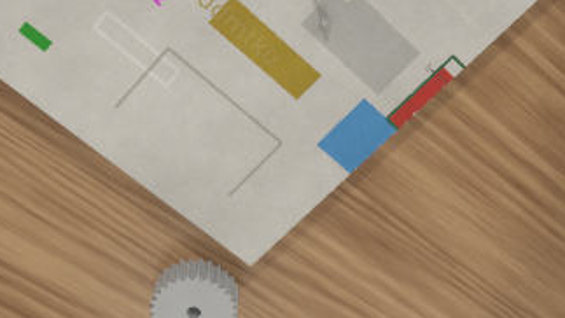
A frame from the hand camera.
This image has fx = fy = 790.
The depth at the gear at pixel (195, 303) is 35.6 cm.
As the crow flies, the gear at pixel (195, 303) to the surface at (153, 273) is 2.6 cm.
From where the picture was taken, the book at pixel (237, 32) is about 30.6 cm away.
Of the surface at (153, 273) and the surface at (368, 37), the more remote from the camera is the surface at (153, 273).
A straight line from the book at pixel (237, 32) to the surface at (476, 168) would be 12.0 cm long.
From the viewpoint of this photo, the surface at (263, 310) is 37.5 cm away.
Measured from the camera, the surface at (382, 165) is 34.1 cm away.
From where the picture was taken, the surface at (476, 168) is about 34.2 cm away.
